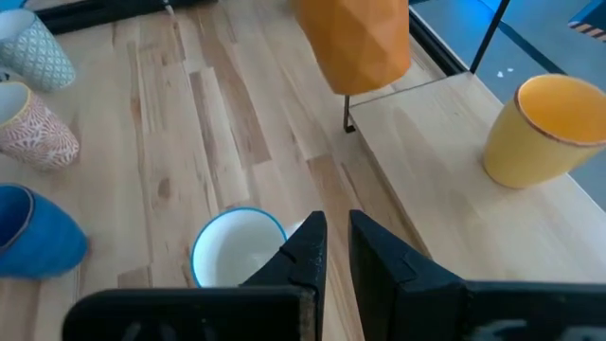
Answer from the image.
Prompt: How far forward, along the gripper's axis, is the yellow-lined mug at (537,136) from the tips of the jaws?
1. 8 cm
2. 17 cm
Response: 2

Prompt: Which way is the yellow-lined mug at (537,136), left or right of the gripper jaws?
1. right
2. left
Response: 1

